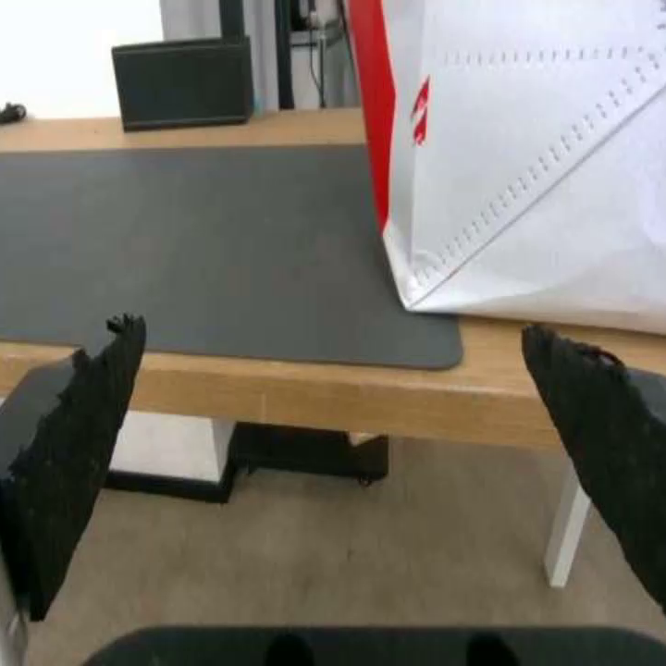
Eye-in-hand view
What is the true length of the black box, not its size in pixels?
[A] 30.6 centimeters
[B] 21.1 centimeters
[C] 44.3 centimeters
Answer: B
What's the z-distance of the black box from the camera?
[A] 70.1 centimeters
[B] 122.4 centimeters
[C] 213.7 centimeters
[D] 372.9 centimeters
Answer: A
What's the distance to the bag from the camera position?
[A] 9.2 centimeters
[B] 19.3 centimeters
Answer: B
